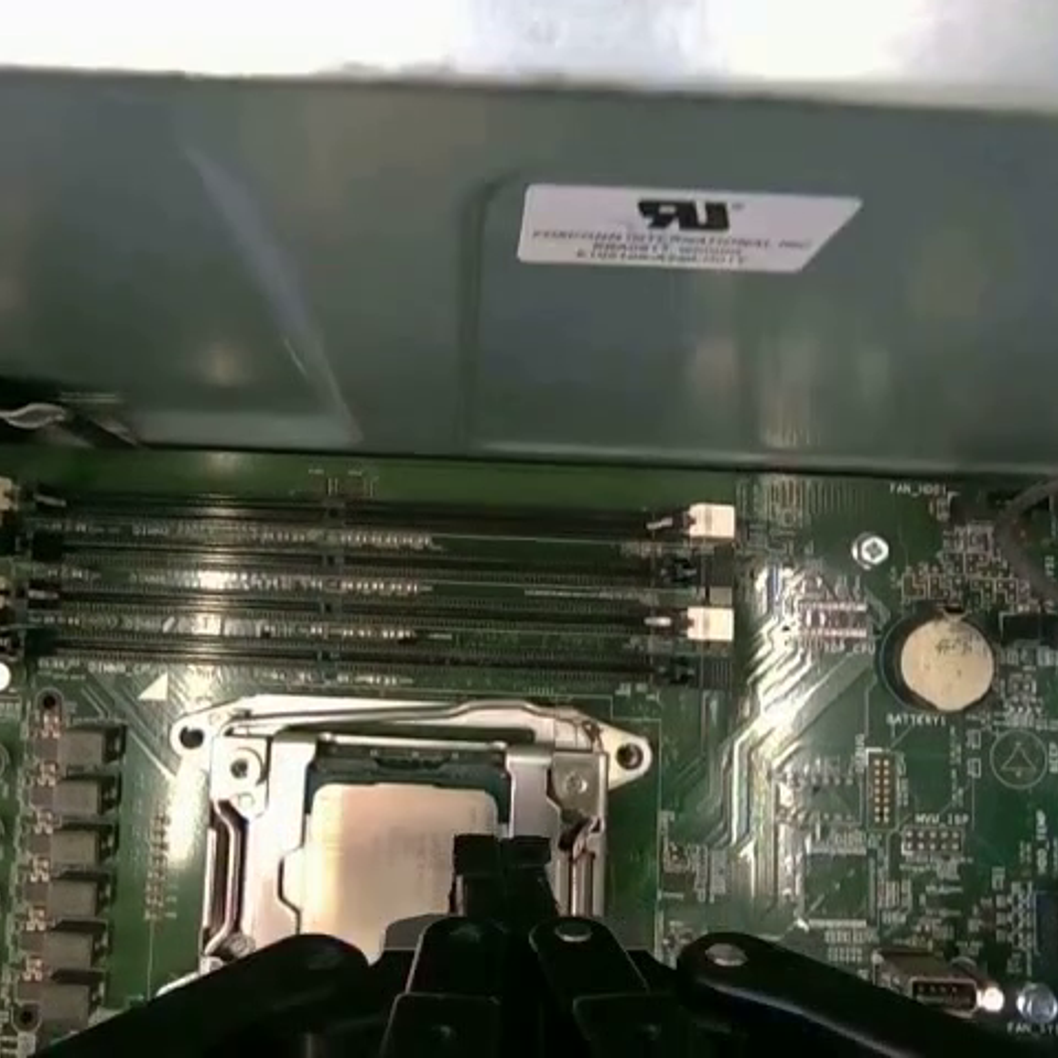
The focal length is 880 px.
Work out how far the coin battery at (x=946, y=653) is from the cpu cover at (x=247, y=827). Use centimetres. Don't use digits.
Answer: Fifteen centimetres
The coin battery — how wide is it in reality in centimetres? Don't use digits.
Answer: Two centimetres
